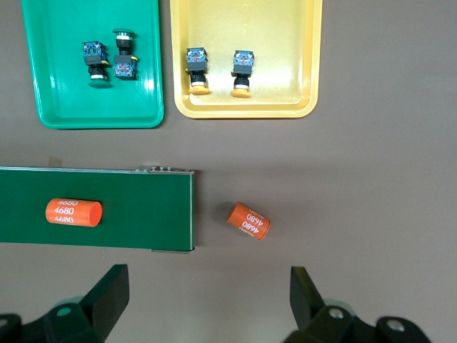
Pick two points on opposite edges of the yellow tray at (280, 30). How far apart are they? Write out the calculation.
Real size ≈ 26.3 cm
Edges: (173, 59), (318, 59)
Apparent size = 318 − 173 = 145 px
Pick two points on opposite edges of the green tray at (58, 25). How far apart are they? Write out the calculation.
Real size ≈ 25.0 cm
Edges: (31, 64), (160, 62)
Apparent size = √((160 − 31)² + (64 − 62)²) = 129 px
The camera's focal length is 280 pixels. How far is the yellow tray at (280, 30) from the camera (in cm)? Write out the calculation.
Depth = focal length × real size / apparent size = 280 × 26.3 / 145 = 50.8 cm
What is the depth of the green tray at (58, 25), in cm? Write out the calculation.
Depth = focal length × real size / apparent size = 280 × 25.0 / 129 = 54.3 cm
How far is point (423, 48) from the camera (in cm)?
50.4
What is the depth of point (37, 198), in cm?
52.6
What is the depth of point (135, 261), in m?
0.619
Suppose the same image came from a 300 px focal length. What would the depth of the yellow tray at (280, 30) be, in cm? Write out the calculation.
Depth = focal length × real size / apparent size = 300 × 26.3 / 145 = 54.4 cm
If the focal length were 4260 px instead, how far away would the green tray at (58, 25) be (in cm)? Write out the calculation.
Depth = focal length × real size / apparent size = 4260 × 25.0 / 129 = 825.6 cm
